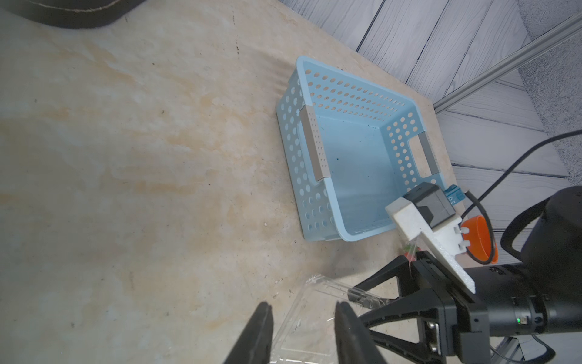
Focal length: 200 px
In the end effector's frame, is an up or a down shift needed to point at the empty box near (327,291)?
down
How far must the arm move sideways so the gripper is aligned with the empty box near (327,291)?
4.2 centimeters right
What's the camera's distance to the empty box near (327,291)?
26.7 centimeters
